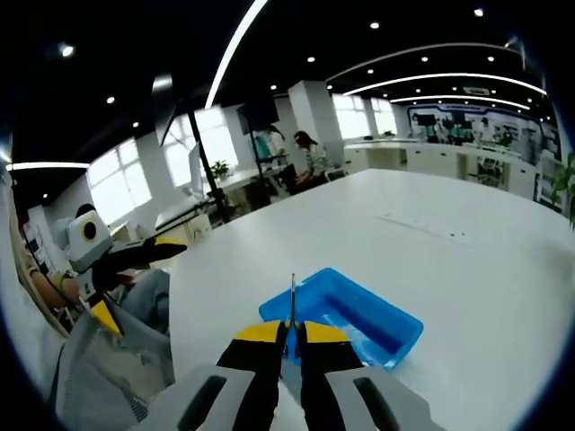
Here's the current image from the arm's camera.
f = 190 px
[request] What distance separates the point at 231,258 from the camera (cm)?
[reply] 47.8
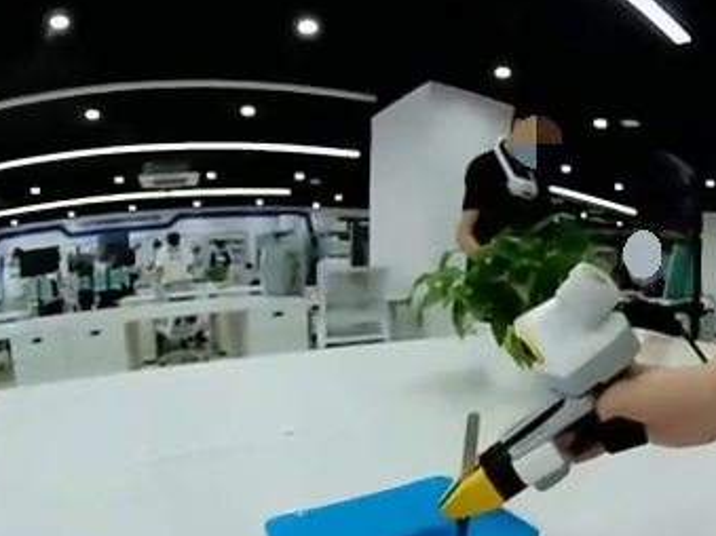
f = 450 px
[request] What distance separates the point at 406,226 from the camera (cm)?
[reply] 366.8
